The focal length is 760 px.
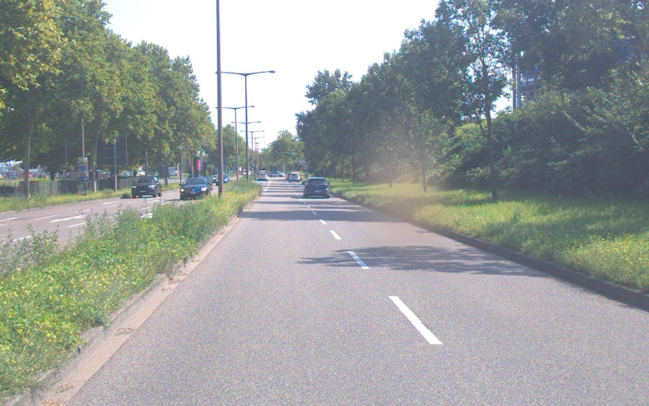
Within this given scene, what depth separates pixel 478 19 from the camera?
2926 cm

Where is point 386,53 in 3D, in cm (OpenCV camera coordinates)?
(364, -840, 4471)

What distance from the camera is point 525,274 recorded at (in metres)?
12.5

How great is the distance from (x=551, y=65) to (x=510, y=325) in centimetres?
2770

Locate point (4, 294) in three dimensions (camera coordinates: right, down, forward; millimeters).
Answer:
(-3122, 848, 7476)

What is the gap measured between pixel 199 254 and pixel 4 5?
20348mm

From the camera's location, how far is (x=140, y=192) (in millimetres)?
60407

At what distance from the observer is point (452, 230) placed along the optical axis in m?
20.1

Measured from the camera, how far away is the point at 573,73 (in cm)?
3286

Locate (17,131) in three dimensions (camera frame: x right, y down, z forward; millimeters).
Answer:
(-19234, -4265, 47504)

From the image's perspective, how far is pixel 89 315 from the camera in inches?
271

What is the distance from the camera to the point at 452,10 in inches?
1190

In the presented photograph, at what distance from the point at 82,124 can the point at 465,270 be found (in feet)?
148

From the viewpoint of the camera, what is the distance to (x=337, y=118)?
75032mm

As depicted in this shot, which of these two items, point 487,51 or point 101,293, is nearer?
point 101,293

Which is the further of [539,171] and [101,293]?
[539,171]

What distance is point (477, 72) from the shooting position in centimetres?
3039

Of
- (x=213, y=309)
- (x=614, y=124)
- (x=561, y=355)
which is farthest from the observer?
(x=614, y=124)

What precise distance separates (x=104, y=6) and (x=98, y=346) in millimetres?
41433

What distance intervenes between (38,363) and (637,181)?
21.8 metres

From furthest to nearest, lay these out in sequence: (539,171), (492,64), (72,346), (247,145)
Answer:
(247,145) > (539,171) > (492,64) > (72,346)

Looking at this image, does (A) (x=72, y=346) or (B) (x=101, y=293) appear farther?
(B) (x=101, y=293)

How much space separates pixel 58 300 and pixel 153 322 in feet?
4.03
